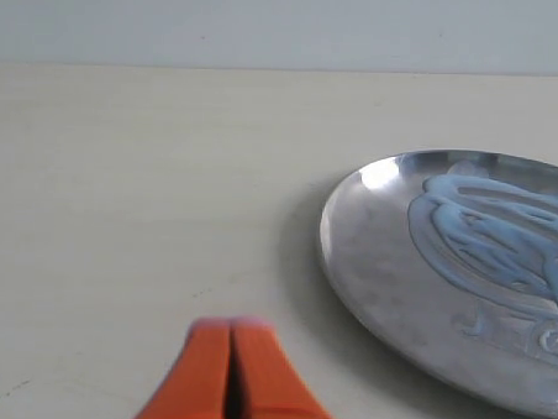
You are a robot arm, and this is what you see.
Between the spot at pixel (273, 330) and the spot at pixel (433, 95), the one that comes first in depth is the spot at pixel (273, 330).
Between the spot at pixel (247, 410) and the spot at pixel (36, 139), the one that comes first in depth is the spot at pixel (247, 410).
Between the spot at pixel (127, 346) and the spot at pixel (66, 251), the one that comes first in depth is the spot at pixel (127, 346).
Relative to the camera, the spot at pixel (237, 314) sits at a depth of 356 mm.
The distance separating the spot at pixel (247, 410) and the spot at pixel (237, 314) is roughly 268 mm.
